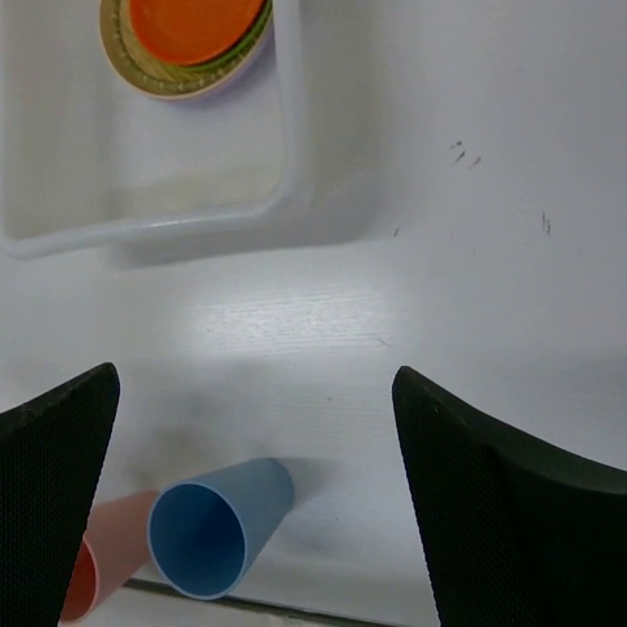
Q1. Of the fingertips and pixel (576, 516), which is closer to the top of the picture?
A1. the fingertips

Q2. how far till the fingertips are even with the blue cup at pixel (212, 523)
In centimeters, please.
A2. ~6.5 cm

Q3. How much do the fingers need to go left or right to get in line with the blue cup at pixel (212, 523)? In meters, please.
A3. left: 0.049 m

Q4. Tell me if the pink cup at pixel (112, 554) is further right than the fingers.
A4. nope

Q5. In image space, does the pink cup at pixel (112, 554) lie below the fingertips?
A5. yep

